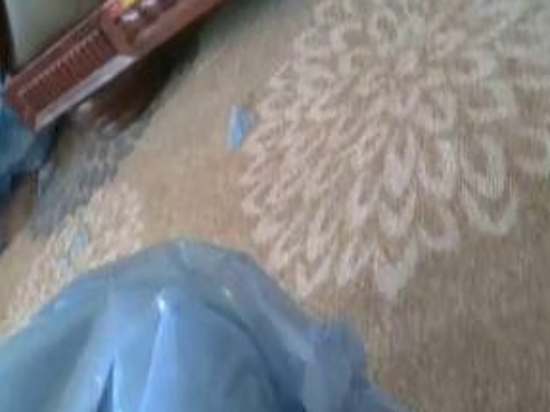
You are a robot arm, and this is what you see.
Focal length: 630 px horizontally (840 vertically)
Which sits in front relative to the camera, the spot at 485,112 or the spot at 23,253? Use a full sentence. From the camera's viewpoint, the closer of the spot at 485,112 and the spot at 23,253 is the spot at 485,112.
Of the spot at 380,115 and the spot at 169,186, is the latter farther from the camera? Yes
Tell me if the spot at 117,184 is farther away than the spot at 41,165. No
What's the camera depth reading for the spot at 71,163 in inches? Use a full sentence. In this image, the depth of the spot at 71,163 is roughly 45in.
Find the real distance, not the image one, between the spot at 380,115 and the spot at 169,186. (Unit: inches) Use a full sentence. The spot at 169,186 lies at a distance from the spot at 380,115 of about 13in.
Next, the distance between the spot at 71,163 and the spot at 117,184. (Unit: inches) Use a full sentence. The segment joining the spot at 71,163 and the spot at 117,184 has a length of 8in.
